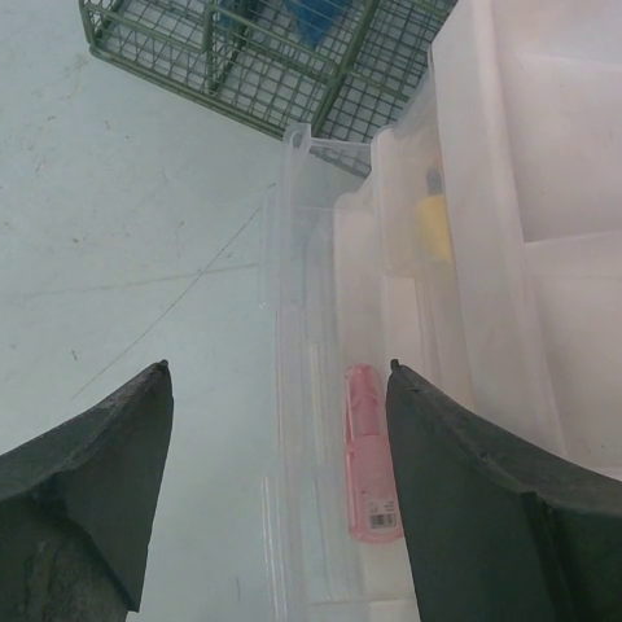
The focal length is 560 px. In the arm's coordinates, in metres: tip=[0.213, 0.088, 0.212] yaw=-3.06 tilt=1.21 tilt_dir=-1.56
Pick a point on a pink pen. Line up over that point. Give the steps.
Pink pen: at (369, 469)
Spot straight below the gripper: (217, 441)
Gap right in the picture ≈ 0.057 m
Gap up in the picture ≈ -0.021 m
Picture right, in the arm's axes = (cos(yaw), sin(yaw)) = (cos(-3.06), sin(-3.06)) = (-0.997, -0.082)
Picture up, in the arm's axes = (-sin(yaw), cos(yaw)) = (0.082, -0.997)
Move = gap right · picture right + gap up · picture up = 0.057 · (-0.997, -0.082) + (-0.021) · (0.082, -0.997) = (-0.059, 0.016) m
New position = tip + move = (0.213, 0.088) + (-0.059, 0.016) = (0.154, 0.104) m
Distance to move = √((-0.059)² + 0.016²) = 0.061 m
Lined up before the move (within 0.02 m)? 0.061 ≥ 0.02, so no
